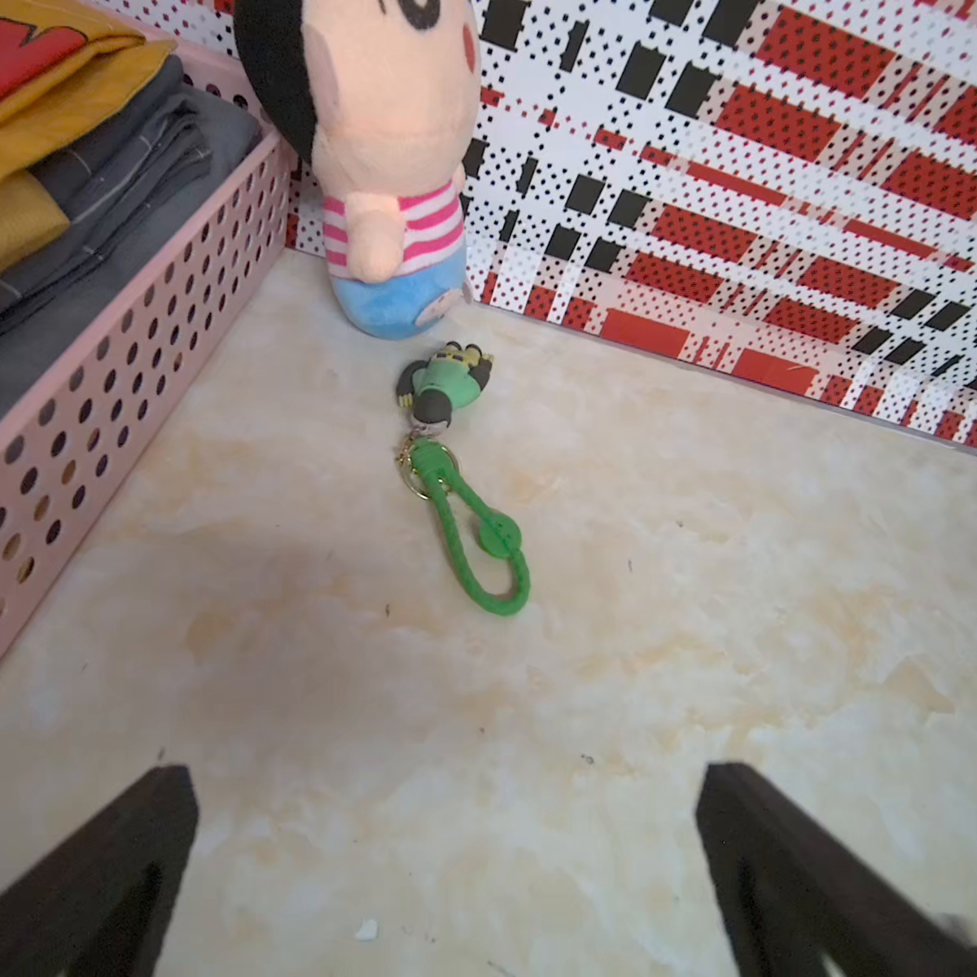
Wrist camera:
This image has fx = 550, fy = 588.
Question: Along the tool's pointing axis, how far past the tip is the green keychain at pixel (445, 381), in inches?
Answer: 8.7 in.

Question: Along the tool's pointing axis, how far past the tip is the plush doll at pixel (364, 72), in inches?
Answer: 7.5 in.

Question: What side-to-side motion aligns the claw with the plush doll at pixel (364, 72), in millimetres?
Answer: Left 31 mm.

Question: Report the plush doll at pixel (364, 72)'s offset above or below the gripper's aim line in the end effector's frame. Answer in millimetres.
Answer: Up 124 mm.

